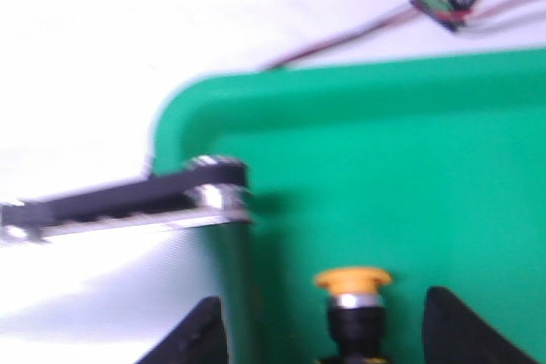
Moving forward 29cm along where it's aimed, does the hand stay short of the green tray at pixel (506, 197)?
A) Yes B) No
B
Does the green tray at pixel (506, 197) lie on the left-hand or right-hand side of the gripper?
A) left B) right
B
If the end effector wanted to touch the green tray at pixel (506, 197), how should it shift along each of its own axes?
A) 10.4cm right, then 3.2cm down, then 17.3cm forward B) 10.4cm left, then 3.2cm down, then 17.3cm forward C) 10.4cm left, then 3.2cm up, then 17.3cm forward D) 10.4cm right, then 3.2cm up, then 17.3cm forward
A
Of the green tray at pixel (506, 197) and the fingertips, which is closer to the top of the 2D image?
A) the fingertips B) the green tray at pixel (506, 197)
B
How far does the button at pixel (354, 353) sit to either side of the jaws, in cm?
1.3cm right
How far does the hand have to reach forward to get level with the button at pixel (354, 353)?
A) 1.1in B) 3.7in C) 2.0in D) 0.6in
B
